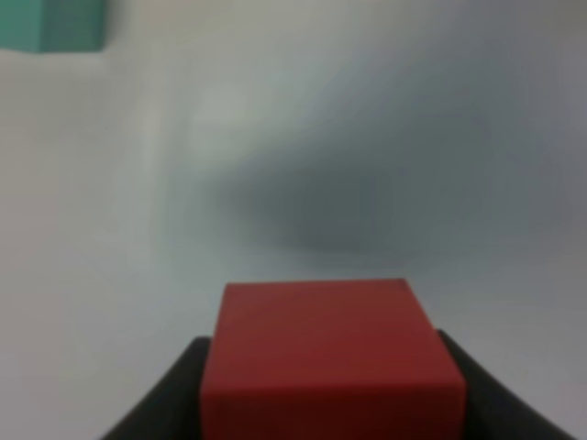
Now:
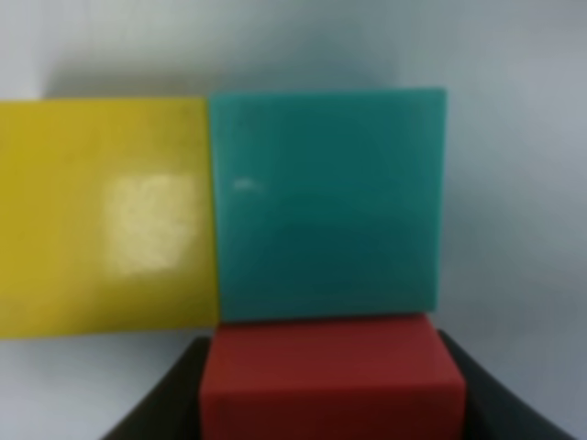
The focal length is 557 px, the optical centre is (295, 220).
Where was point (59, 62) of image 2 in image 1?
out of view
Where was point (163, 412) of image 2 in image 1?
on the gripper
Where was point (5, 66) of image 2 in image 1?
out of view
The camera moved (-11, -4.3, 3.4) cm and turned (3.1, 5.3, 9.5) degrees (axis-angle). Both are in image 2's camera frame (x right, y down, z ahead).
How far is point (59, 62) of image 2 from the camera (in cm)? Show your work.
Same point in image 1: out of view, so can't triangulate
Estimated depth ≈ 12.5 cm
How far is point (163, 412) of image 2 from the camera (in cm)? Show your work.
Same point in image 1: it moves with the camera, so can't triangulate
Estimated depth ≈ 10.1 cm
